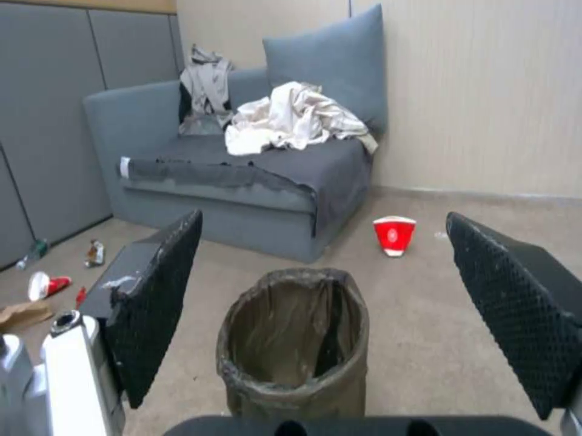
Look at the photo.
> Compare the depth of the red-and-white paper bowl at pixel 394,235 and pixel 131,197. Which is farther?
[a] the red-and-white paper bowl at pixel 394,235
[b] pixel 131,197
b
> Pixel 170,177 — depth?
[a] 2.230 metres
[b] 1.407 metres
b
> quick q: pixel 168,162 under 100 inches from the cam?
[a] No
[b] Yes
b
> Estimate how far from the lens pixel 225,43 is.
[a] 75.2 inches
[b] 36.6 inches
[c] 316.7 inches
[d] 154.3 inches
a
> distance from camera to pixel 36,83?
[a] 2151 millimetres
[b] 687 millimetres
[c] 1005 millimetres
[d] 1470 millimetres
d
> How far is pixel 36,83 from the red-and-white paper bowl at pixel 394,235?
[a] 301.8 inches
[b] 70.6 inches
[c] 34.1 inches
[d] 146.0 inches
b
